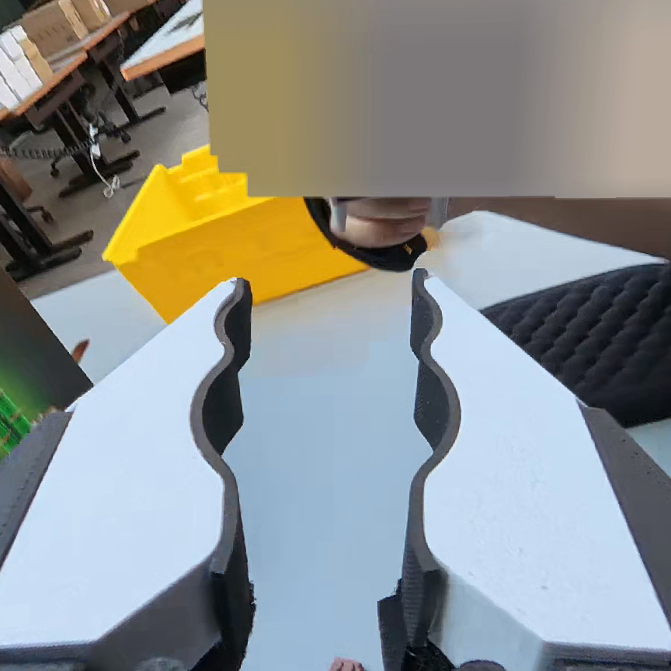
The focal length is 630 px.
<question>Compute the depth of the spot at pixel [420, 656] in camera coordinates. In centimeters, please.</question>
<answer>~29.1 centimeters</answer>
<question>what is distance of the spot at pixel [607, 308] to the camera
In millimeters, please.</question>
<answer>~405 millimeters</answer>
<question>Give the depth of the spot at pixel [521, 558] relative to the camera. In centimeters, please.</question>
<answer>~7.2 centimeters</answer>
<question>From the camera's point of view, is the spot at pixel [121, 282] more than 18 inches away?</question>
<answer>yes</answer>
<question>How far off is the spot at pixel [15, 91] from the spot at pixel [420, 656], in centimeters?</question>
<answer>~348.6 centimeters</answer>
